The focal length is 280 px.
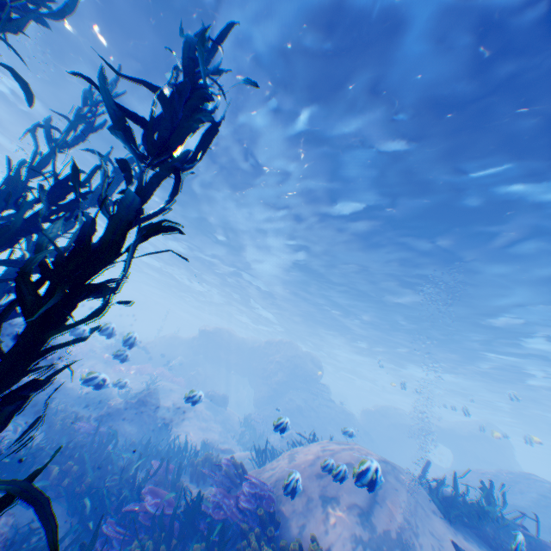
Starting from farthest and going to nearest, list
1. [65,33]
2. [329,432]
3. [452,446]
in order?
[452,446] → [329,432] → [65,33]

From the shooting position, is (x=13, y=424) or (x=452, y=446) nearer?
(x=13, y=424)

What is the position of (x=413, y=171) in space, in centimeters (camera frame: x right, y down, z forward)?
(496, -372, 988)

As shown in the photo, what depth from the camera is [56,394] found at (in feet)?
44.6

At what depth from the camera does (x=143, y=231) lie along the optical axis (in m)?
1.90

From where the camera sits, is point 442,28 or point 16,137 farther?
point 16,137

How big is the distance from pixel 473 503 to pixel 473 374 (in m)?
22.8

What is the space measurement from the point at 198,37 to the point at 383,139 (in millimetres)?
7619

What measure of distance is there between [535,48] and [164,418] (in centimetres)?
2138

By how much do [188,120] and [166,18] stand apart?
907 cm

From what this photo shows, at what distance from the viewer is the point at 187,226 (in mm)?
20938

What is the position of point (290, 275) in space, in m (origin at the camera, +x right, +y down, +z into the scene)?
(1.18, -0.03, 21.58)

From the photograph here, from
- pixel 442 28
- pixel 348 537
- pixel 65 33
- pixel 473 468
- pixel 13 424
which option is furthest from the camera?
pixel 473 468

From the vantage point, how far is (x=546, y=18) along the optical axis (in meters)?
5.71

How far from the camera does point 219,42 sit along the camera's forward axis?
3.39m

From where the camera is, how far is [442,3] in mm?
6062

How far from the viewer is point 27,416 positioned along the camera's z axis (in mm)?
10508

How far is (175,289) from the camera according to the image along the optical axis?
41938mm

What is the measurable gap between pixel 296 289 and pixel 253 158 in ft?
44.2

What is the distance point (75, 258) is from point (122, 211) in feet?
1.55

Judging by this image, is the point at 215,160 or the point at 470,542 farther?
the point at 215,160

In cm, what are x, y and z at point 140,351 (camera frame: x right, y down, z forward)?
(-1362, 770, 2786)

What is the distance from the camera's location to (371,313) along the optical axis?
22.3 m
